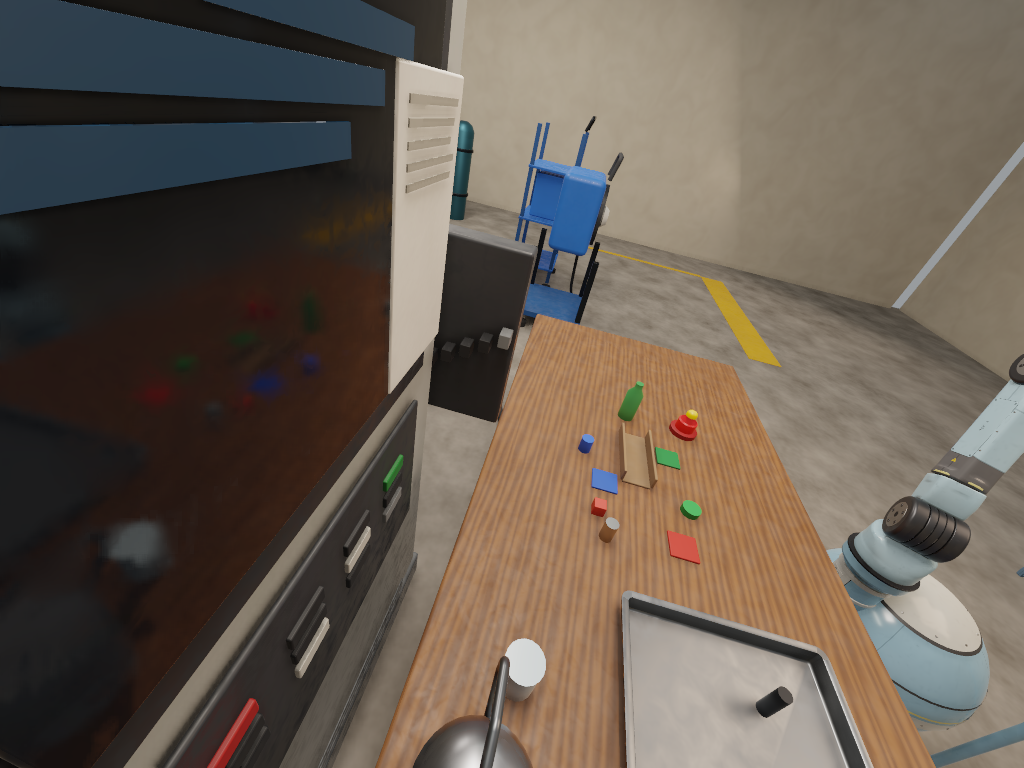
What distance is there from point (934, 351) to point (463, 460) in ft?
23.508

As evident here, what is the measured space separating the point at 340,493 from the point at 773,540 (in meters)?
1.196

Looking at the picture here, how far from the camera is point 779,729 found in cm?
79.4

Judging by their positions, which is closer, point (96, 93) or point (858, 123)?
point (96, 93)

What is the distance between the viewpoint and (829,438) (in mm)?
3318

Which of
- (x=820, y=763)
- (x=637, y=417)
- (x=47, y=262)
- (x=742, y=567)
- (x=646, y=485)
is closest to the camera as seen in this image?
(x=47, y=262)

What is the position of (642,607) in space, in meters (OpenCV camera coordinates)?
(0.297, 0.509, 0.923)

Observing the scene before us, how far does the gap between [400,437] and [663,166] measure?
24.336ft

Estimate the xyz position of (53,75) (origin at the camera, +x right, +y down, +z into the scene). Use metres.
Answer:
(-0.218, -0.147, 0.193)

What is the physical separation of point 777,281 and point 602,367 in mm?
7150

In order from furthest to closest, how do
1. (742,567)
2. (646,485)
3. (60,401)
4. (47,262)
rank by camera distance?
(646,485)
(742,567)
(60,401)
(47,262)

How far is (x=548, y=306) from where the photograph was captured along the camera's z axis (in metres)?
3.914

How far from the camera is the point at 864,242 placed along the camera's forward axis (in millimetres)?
6766

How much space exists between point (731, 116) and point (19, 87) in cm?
806.0

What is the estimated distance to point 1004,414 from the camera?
3.449 ft

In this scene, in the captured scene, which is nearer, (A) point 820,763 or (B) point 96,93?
(B) point 96,93

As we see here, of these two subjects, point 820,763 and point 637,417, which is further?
point 637,417

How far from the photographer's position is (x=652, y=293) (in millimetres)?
5374

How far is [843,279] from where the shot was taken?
7125mm

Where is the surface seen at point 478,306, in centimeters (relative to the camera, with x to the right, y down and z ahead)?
(-8.9, -20.5, 107.4)

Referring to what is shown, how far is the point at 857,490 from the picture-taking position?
9.308ft

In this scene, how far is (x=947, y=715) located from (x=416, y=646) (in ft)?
5.423

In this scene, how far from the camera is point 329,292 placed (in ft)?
1.587
